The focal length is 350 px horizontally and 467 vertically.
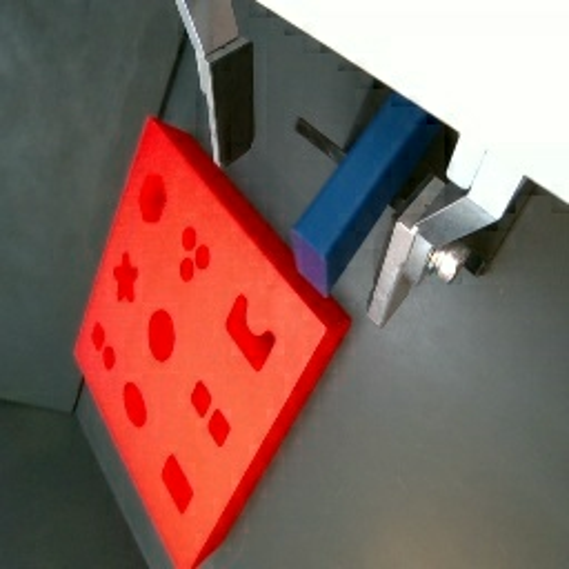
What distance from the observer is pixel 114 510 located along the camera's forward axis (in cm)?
44.0

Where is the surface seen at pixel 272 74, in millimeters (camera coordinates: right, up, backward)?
(-5, 142, -310)

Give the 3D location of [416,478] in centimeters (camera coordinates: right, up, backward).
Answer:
(10.0, -10.4, -25.0)

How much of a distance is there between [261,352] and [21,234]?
0.318m

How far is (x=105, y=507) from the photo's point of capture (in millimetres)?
438

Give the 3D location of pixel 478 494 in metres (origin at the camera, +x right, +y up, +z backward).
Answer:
(0.133, -0.103, -0.228)

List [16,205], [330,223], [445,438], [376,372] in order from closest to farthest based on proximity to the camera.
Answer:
[330,223] < [445,438] < [376,372] < [16,205]

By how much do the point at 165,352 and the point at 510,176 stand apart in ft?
1.011

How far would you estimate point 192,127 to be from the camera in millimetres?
364

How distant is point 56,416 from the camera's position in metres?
0.487

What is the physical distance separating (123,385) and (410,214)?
1.090ft

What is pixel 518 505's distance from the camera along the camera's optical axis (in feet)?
0.712

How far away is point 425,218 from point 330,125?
202 millimetres

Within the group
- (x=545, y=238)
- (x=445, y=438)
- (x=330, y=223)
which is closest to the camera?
(x=330, y=223)

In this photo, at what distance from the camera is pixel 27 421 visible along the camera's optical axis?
0.470 m

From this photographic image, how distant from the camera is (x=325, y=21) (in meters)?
0.082

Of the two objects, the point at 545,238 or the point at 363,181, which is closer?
the point at 363,181

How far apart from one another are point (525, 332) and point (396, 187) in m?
0.112

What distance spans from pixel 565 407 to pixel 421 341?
3.32 inches

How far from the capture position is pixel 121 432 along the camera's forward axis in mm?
357

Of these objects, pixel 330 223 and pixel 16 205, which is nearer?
pixel 330 223

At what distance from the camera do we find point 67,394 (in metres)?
0.488

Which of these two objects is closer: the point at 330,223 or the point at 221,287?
the point at 330,223
